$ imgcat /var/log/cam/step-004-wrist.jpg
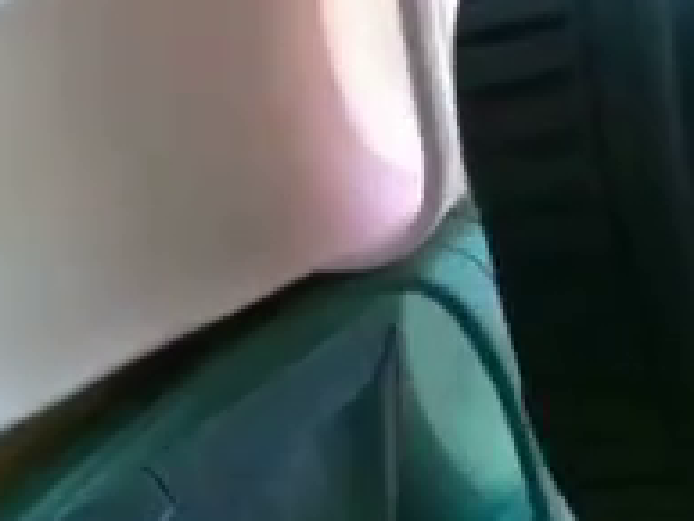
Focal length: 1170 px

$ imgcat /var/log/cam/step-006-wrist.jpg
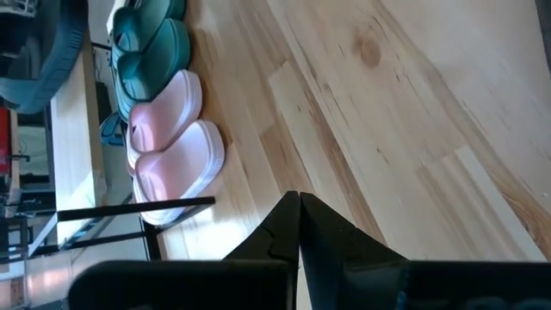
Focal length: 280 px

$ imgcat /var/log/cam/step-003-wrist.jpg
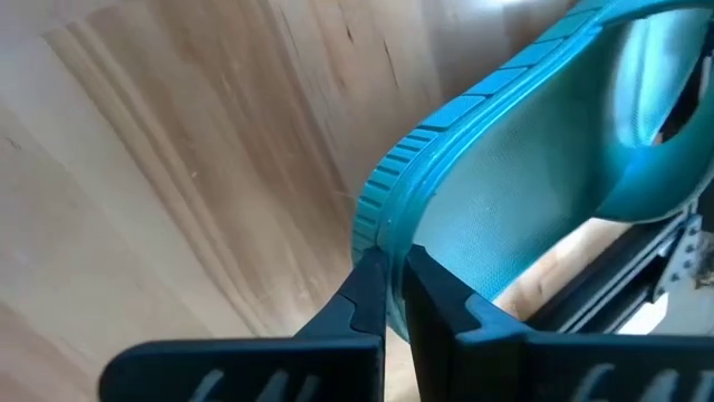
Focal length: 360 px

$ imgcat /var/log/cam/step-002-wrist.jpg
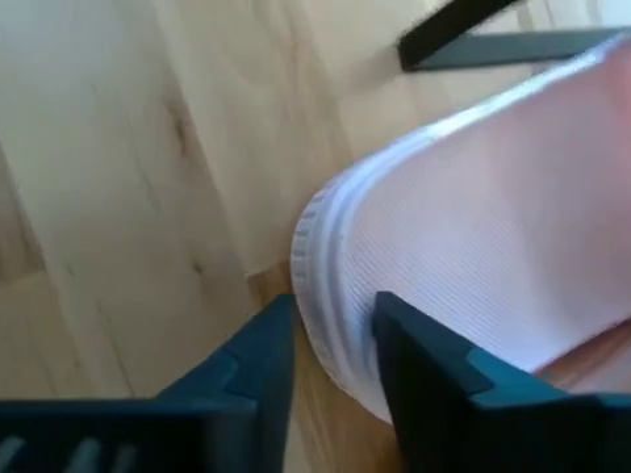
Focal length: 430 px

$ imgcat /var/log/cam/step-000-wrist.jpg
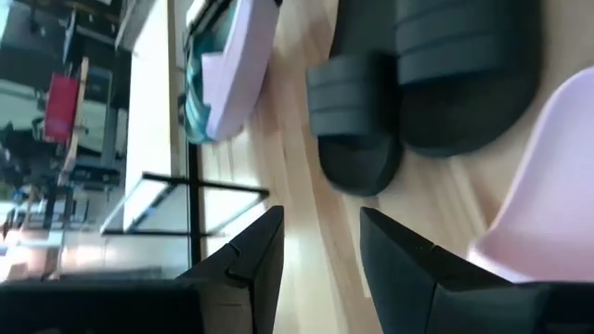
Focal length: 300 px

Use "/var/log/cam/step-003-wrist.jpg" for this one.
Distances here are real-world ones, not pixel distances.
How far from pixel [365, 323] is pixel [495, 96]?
Pixel [495, 96] and pixel [365, 323] are 89 millimeters apart.
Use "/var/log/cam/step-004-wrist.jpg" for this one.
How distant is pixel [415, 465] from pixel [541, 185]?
The estimated distance from pixel [415, 465] to pixel [541, 185] is 222 millimeters.
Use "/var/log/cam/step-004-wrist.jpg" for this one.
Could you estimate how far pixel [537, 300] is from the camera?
Along the camera's viewing axis, pixel [537, 300] is 114 millimeters out.
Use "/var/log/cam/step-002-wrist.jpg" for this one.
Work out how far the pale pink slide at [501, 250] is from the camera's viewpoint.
The pale pink slide at [501, 250] is at a depth of 133 millimeters.
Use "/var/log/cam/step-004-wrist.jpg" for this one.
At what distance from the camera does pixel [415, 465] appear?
The camera sees pixel [415, 465] at a depth of 325 millimeters.
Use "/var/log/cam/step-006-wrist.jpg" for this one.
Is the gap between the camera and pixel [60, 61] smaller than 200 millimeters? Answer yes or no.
no
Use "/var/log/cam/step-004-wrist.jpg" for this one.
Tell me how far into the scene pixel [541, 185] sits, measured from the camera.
Pixel [541, 185] sits 112 millimeters from the camera.
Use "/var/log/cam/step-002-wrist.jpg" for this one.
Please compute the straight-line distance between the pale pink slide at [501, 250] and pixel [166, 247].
The direct distance between the pale pink slide at [501, 250] and pixel [166, 247] works out to 98 millimeters.
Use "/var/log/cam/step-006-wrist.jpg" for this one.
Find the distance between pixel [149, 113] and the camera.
The camera is separated from pixel [149, 113] by 480 millimeters.
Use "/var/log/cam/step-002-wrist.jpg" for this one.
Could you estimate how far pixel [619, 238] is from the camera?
As far as I can tell, pixel [619, 238] is 150 millimeters from the camera.
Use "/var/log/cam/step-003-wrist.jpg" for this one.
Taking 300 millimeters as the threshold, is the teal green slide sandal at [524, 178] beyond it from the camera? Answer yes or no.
no
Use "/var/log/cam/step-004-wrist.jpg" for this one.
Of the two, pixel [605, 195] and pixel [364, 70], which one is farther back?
Ranking pixel [605, 195] and pixel [364, 70] by depth, the farther comes out as pixel [364, 70].
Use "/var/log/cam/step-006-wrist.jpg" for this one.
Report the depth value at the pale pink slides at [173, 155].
The depth at the pale pink slides at [173, 155] is 432 millimeters.
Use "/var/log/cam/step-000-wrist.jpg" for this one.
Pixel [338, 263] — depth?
From the lens, pixel [338, 263] is about 344 millimeters away.
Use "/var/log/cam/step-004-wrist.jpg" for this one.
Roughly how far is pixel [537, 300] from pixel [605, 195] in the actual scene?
Taking depth into account, pixel [537, 300] and pixel [605, 195] are 12 millimeters apart.
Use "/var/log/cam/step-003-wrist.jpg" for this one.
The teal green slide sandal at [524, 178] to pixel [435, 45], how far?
Measured in 3D, the distance from the teal green slide sandal at [524, 178] to pixel [435, 45] is 73 millimeters.
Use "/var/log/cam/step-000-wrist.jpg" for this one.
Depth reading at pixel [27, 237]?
From the lens, pixel [27, 237] is about 3094 millimeters away.
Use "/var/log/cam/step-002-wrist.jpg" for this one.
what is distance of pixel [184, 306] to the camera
Seen from the camera, pixel [184, 306] lies at a depth of 106 millimeters.
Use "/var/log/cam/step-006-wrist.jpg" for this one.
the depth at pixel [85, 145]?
The estimated depth of pixel [85, 145] from the camera is 322 millimeters.
